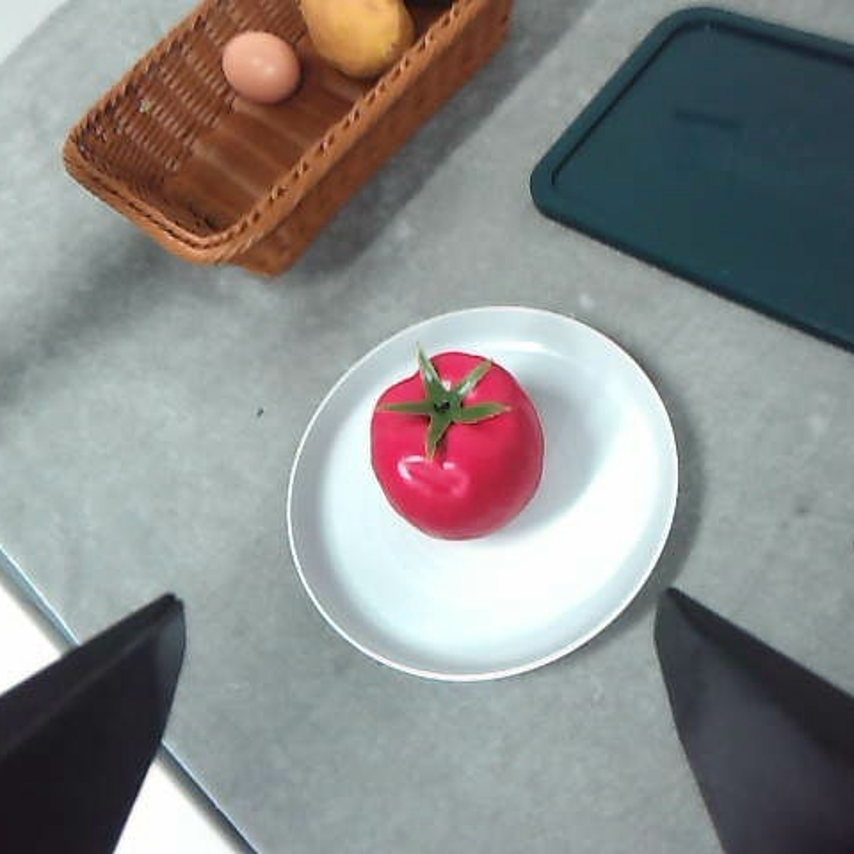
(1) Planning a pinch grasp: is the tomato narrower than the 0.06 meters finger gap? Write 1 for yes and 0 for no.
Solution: 0
